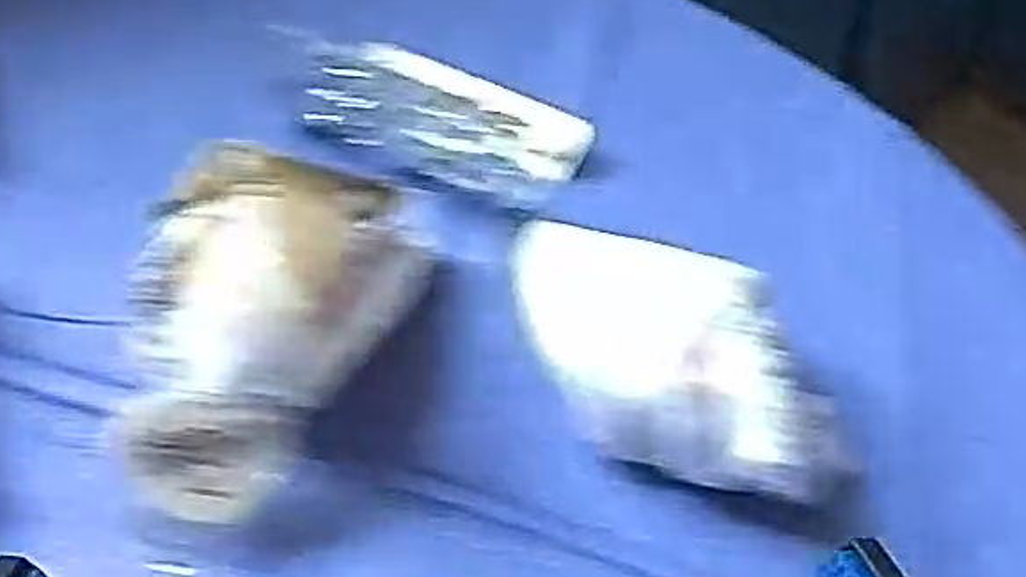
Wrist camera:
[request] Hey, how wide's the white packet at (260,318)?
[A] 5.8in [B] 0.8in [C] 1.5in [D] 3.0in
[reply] D
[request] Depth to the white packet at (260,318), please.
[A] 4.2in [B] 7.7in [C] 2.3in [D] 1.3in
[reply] B
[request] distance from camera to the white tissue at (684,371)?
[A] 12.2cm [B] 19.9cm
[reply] B
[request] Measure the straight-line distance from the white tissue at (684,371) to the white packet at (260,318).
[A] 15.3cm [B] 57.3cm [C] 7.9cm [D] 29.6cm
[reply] C
